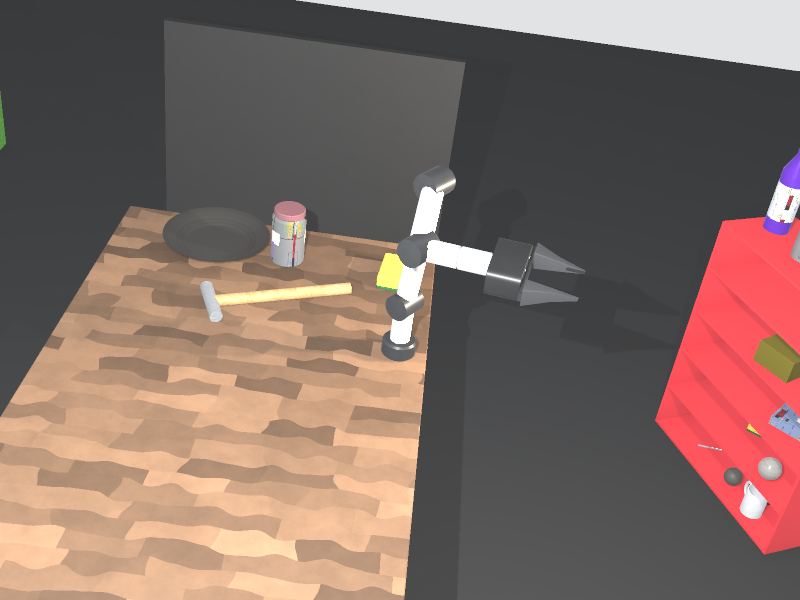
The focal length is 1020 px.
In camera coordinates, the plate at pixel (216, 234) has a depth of 2.3 meters.
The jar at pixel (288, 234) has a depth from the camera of 2.2 meters.
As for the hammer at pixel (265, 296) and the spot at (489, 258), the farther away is the hammer at pixel (265, 296).
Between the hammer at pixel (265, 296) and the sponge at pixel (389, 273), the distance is 0.3 meters.
